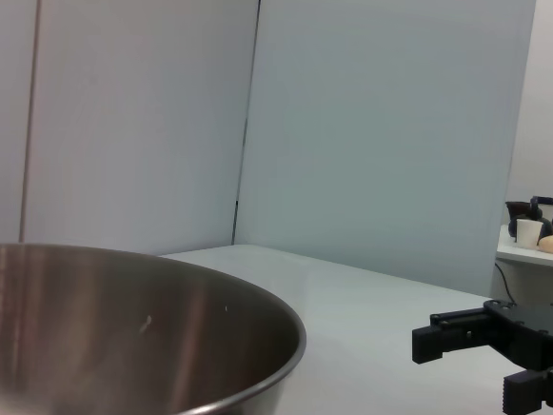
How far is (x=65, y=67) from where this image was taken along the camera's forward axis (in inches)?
23.44

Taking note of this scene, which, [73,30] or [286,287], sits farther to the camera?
[286,287]

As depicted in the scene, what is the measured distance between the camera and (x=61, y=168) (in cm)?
61.1

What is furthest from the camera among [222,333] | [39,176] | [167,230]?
[167,230]

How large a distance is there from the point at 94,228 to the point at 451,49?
524 mm

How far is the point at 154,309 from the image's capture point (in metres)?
0.367

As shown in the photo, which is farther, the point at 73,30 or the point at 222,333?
the point at 73,30

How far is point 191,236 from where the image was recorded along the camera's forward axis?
83.0 centimetres

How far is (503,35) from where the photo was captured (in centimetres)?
77.2

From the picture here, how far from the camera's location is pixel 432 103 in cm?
80.8

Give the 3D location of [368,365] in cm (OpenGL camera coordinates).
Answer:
(7.1, -12.1, -44.6)

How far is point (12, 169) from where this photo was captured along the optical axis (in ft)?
1.846

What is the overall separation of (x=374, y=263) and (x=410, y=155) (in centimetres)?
16.4

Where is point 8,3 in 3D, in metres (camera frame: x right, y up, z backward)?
(-0.243, 0.186, -0.531)

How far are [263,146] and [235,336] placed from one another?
591 mm

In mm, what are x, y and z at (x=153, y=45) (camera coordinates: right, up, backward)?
(-148, 196, -701)

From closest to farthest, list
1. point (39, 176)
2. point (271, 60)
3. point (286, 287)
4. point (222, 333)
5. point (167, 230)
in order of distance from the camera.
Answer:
point (222, 333)
point (39, 176)
point (286, 287)
point (167, 230)
point (271, 60)

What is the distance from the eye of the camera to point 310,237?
34.81 inches

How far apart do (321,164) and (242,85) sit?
0.171m

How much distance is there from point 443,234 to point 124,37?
490 mm

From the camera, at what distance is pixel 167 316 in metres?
0.365

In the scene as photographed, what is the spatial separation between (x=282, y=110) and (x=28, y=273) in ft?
1.954

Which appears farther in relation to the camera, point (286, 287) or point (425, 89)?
point (425, 89)
